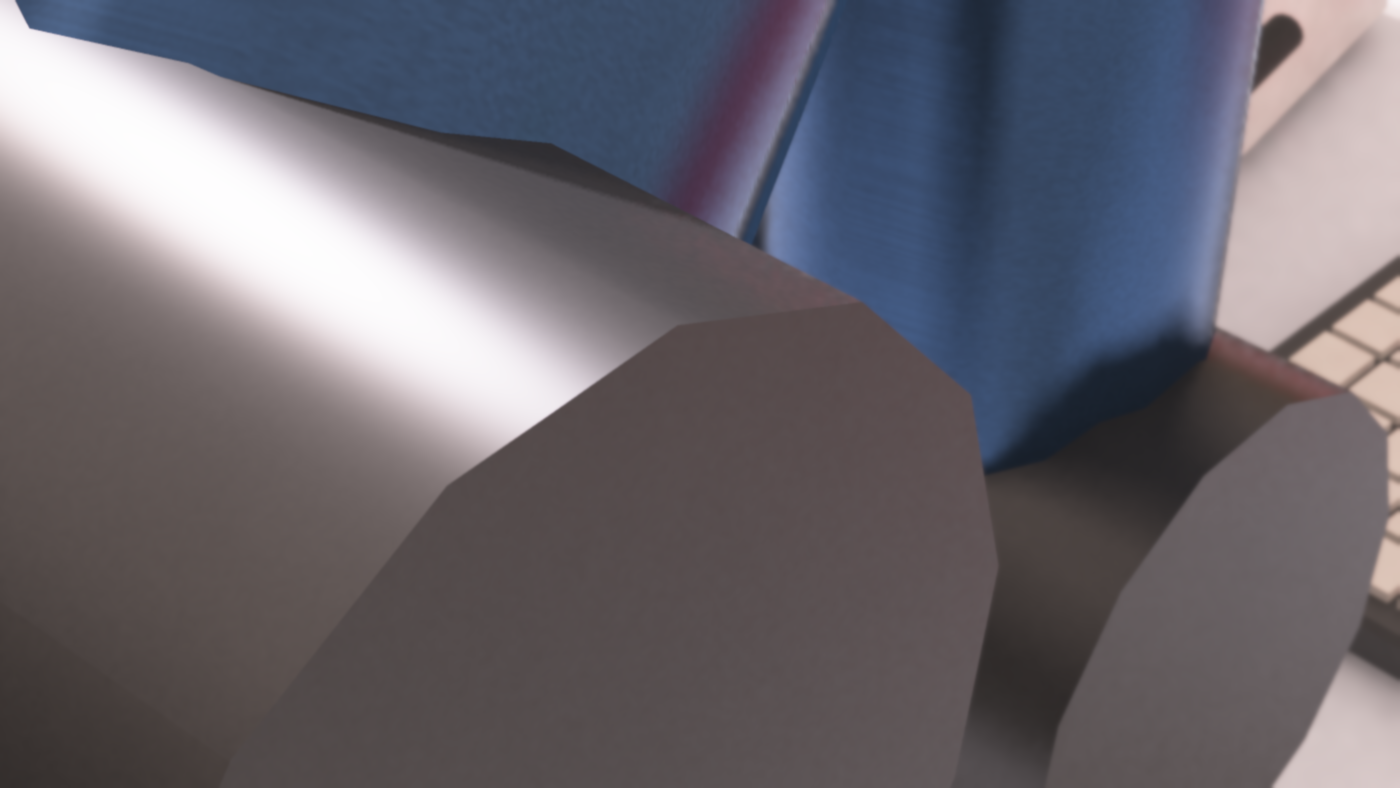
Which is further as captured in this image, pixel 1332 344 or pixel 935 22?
pixel 1332 344

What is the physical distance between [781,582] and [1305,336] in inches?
24.87

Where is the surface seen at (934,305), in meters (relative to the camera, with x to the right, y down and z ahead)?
(0.038, -0.014, 0.524)

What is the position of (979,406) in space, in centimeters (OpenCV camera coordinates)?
(4.6, 0.2, 53.4)

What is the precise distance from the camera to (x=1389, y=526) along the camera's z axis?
2.678ft

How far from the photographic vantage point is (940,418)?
27.9 centimetres

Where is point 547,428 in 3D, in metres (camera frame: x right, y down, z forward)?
(-0.011, 0.002, 0.234)

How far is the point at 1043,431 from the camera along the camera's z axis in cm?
53.6

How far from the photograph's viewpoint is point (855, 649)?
28.4cm

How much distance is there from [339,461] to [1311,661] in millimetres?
396

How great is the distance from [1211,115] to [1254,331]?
1.299 feet

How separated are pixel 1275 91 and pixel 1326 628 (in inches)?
15.25

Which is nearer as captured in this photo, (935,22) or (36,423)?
(36,423)

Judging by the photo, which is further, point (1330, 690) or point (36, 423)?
point (1330, 690)

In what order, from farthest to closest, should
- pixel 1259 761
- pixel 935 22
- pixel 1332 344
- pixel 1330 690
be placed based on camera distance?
pixel 1332 344
pixel 1330 690
pixel 1259 761
pixel 935 22

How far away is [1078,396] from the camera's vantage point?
1.754ft

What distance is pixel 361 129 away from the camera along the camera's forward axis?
0.27 metres

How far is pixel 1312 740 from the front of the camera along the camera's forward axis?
30.84 inches

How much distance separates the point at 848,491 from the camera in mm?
272

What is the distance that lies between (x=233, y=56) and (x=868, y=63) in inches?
9.65

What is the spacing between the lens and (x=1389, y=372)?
0.86 meters

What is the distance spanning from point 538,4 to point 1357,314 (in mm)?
634

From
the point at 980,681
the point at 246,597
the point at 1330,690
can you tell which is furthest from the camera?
the point at 1330,690
